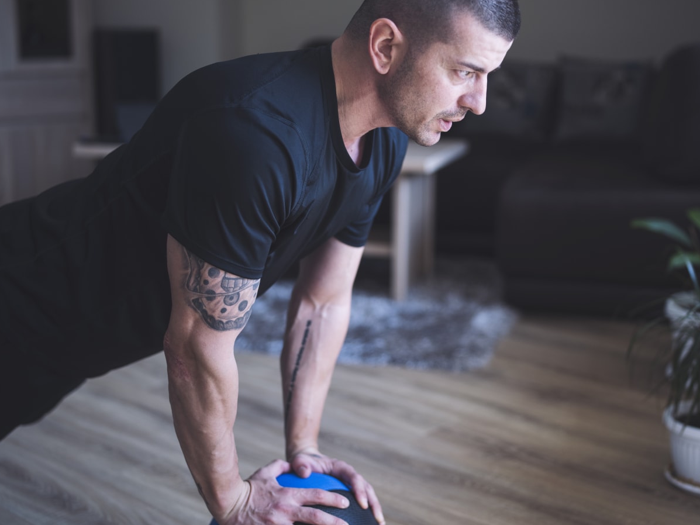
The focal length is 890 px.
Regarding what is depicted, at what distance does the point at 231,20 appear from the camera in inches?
225

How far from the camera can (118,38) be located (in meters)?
5.31

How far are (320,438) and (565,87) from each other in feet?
9.04

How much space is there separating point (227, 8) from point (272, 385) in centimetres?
354

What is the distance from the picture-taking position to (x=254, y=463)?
2.25 meters

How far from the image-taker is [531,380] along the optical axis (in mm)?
2794

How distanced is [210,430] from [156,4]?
481 centimetres

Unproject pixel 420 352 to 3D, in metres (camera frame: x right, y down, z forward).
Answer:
(0.24, 0.31, 3.02)

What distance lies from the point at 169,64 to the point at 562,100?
2601 mm

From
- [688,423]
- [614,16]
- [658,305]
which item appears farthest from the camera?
[614,16]

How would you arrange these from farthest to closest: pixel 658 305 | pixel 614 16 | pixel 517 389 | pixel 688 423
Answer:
1. pixel 614 16
2. pixel 658 305
3. pixel 517 389
4. pixel 688 423

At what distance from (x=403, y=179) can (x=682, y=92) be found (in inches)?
42.9

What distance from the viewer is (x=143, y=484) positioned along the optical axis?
2.15m

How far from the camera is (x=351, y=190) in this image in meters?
1.46

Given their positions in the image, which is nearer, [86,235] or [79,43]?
[86,235]

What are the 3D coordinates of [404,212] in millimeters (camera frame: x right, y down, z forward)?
(216, -196, 3488)

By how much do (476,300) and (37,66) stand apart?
3019mm

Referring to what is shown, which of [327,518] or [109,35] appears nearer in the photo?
[327,518]

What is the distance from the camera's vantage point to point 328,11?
5524 millimetres

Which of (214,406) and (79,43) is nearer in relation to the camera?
(214,406)

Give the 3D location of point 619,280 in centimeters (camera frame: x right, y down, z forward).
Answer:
(100, 7, 328)

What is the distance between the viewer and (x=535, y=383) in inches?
109

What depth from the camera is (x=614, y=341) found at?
3.15 meters
